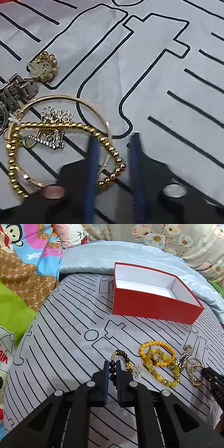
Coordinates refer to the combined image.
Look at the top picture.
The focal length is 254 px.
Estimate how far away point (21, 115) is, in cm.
14.3
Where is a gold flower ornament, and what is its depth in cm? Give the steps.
Location: (43, 65)
Opposite edges: (33, 78), (55, 57)
Apparent size = √((55 - 33)² + (78 - 57)²) = 30 px
True size ≈ 1.9 cm
Depth = focal length × true size / apparent size = 254 × 1.9 / 30 = 16.1 cm
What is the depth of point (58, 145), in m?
0.13
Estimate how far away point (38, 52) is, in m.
0.17
